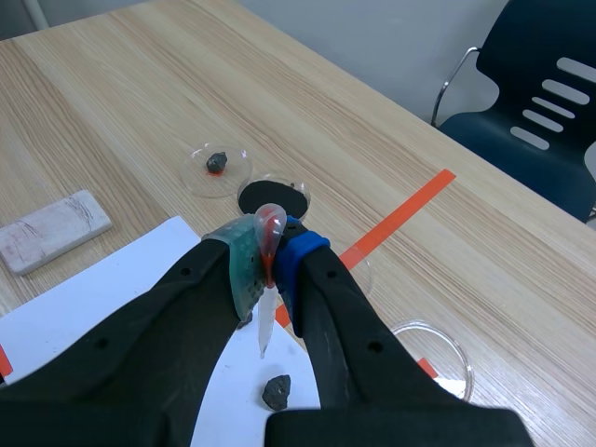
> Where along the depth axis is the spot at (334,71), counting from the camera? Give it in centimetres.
Roughly 62.4 centimetres.
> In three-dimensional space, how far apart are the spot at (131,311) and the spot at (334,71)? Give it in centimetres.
Roughly 62.3 centimetres.
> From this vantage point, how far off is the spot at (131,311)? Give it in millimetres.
Roughly 72 millimetres.
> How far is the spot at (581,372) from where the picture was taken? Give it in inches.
Roughly 14.1 inches.
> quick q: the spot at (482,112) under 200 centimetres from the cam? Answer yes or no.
Yes.
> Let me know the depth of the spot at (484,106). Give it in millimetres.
Roughly 1067 millimetres.
